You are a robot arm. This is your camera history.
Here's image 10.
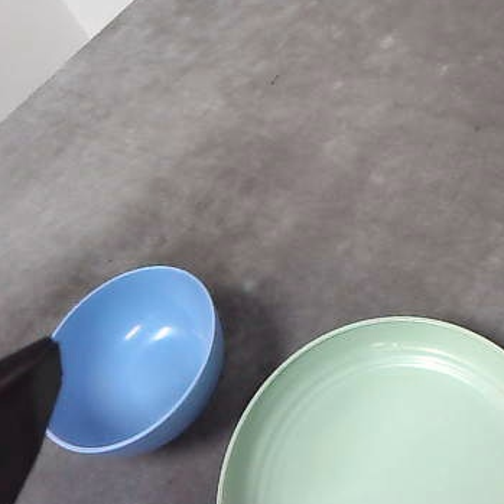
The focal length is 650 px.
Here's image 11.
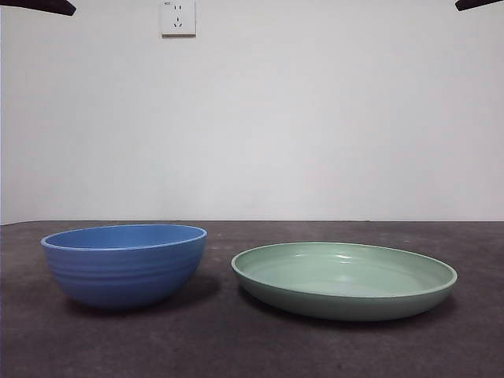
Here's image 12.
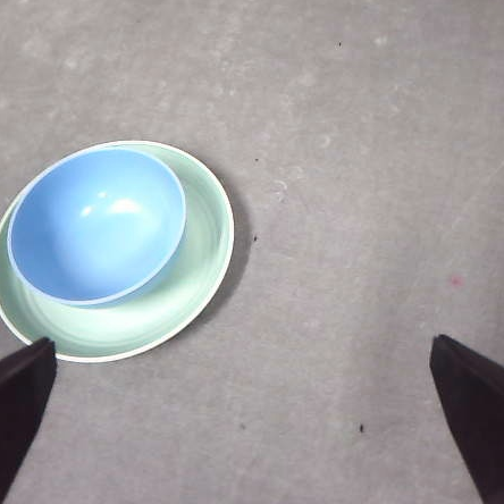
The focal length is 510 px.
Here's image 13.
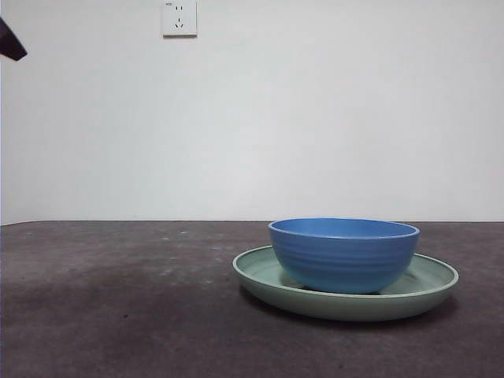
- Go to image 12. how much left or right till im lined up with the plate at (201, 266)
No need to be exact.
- left 35mm
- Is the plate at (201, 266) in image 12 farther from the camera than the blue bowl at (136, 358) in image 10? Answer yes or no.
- no
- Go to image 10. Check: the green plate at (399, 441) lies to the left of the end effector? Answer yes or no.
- no
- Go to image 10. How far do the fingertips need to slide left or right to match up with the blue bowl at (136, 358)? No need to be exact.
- left 122mm
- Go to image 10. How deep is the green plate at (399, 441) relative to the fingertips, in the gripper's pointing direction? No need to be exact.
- 204mm
